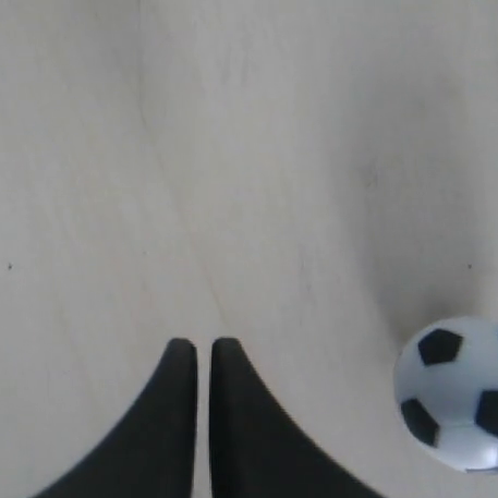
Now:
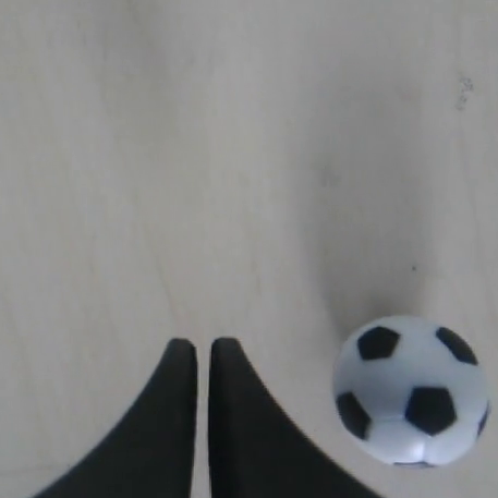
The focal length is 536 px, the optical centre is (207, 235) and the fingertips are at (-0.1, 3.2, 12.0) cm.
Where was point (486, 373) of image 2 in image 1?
out of view
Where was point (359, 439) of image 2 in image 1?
[427, 446]
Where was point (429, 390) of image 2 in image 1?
out of view
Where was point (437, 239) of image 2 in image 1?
[493, 235]
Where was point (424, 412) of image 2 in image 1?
[494, 416]
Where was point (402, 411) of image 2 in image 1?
[472, 416]
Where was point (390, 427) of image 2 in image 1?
[460, 433]
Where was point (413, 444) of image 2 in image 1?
[485, 449]
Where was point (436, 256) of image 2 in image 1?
[493, 253]
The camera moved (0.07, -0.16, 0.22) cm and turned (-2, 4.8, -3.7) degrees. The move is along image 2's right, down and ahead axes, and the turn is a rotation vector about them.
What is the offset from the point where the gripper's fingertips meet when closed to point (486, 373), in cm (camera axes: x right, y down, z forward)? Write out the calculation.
In image 1: out of view, so can't triangulate
Depth ~ 14.3 cm
Right of the camera = (x - centre x) * depth / focal length = (486 - 207) * 14.3 / 536 = 7.4 cm
Down from the camera = (y - centre y) * depth / focal length = (373 - 235) * 14.3 / 536 = 3.7 cm
Offset = (right, down, depth) - fingertips = (7.4, 3.7, 14.3) - (-0.1, 3.2, 12.0) = (7.5, 0.5, 2.3) cm
Between the fingers? no
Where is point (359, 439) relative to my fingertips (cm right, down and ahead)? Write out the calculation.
In image 1: (427, 446)
Lens distortion: small
With the camera's turn undone = (427, 446) rotated by (2, -4.8, 3.7) degrees = (361, 431)
Shift in y = 431 - 439 = -8 px, too small to triangulate
Depth ~ 11.9 cm
Right of the camera = (x - centre x) * depth / focal length = (359 - 207) * 11.9 / 536 = 3.4 cm
Down from the camera = (y - centre y) * depth / focal length = (439 - 235) * 11.9 / 536 = 4.5 cm
Offset = (right, down, depth) - fingertips = (3.4, 4.5, 11.9) - (-0.1, 3.2, 12.0) = (3.5, 1.3, -0.1) cm
Between the fingers? maybe
